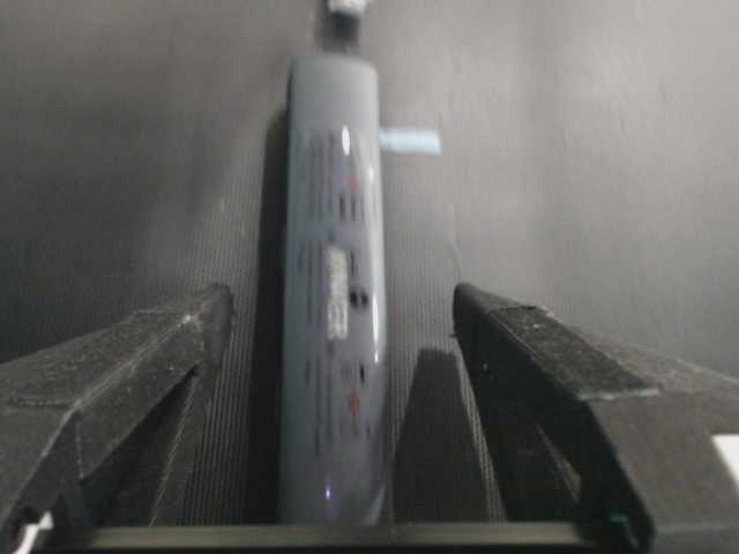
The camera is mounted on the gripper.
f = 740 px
**Question:** Of the point at (56, 155) and the point at (542, 125), which lies nearer to the camera?
[1] the point at (56, 155) [2] the point at (542, 125)
**Answer:** [1] the point at (56, 155)

**Question:** Is the point at (329, 499) or is the point at (685, 161) the farther one from the camera?
[1] the point at (329, 499) [2] the point at (685, 161)
**Answer:** [2] the point at (685, 161)

**Question:** What's the camera's distance to the point at (674, 165)?
[1] 0.279 meters [2] 0.114 meters [3] 0.178 meters
**Answer:** [3] 0.178 meters

